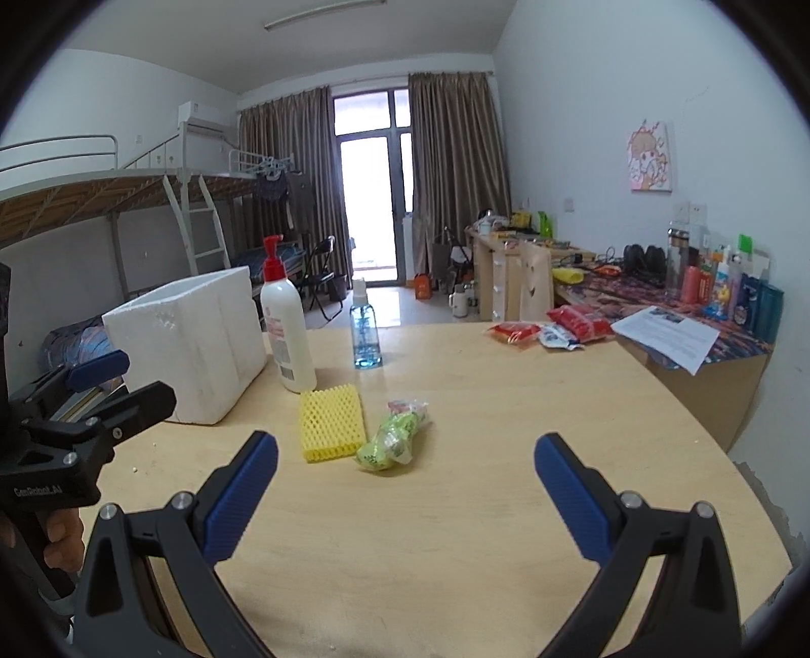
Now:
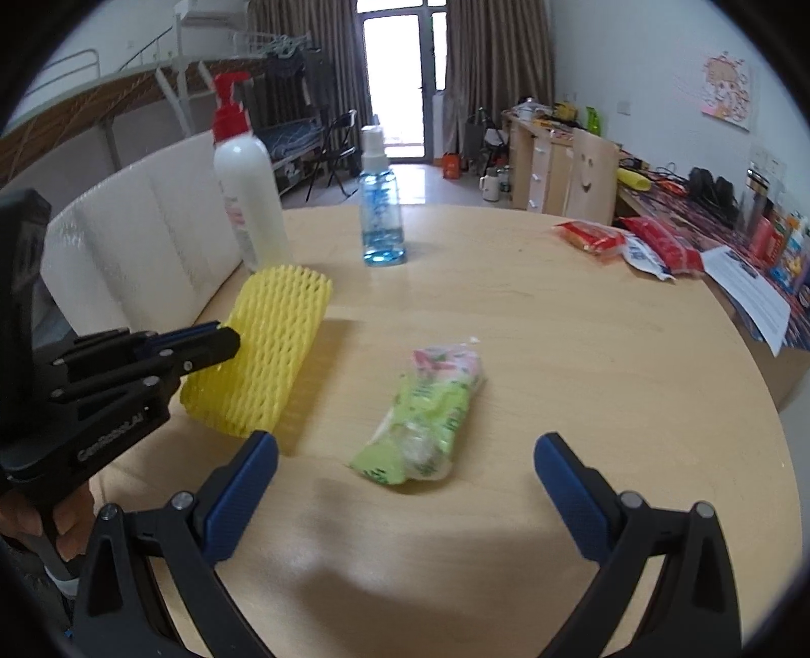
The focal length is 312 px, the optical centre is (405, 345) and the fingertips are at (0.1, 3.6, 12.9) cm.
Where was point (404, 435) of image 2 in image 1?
[384, 434]
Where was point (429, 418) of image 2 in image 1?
[396, 426]
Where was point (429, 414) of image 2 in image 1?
[396, 425]
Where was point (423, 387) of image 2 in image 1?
[393, 417]
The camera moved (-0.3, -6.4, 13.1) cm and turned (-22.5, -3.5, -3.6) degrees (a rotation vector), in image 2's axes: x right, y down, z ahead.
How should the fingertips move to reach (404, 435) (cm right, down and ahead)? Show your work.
Match in image 1: (384, 434)
Lens distortion: small
Without the rotation = (384, 434) rotated by (22.5, 3.5, 3.6) degrees = (402, 308)
Shift in y = 308 - 435 = -127 px
Pixels from centre = 308 - 345 = -37 px
Depth = (focal length * move down - pixels from centre * move ahead) / shift = (312 * (-6.4) - (-37) * 13.1) / (-127) = (-1996.8 - (-484.7)) / (-127) = -1512.1 / (-127) = 11.9 cm
Right of the camera = (x - centre x) * depth / focal length = (404 - 405) * 11.9 / 312 = 0.0 cm
Down from the camera = (y - centre y) * depth / focal length = (435 - 345) * 11.9 / 312 = 3.4 cm
Offset = (right, down, depth) - fingertips = (0.0, 3.4, 11.9) - (0.1, 3.6, 12.9) = (-0.1, -0.2, -1.0) cm
Between the fingers? yes
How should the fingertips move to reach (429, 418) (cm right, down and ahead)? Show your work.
Match in image 1: (396, 426)
Lens distortion: small
Without the rotation = (396, 426) rotated by (22.5, 3.5, 3.6) degrees = (414, 301)
Shift in y = 301 - 418 = -117 px
Pixels from centre = 301 - 345 = -44 px
Depth = (focal length * move down - pixels from centre * move ahead) / shift = (312 * (-6.4) - (-44) * 13.1) / (-117) = (-1996.8 - (-576.4)) / (-117) = -1420.4 / (-117) = 12.1 cm
Right of the camera = (x - centre x) * depth / focal length = (429 - 405) * 12.1 / 312 = 0.9 cm
Down from the camera = (y - centre y) * depth / focal length = (418 - 345) * 12.1 / 312 = 2.8 cm
Offset = (right, down, depth) - fingertips = (0.9, 2.8, 12.1) - (0.1, 3.6, 12.9) = (0.8, -0.8, -0.8) cm
Between the fingers? yes
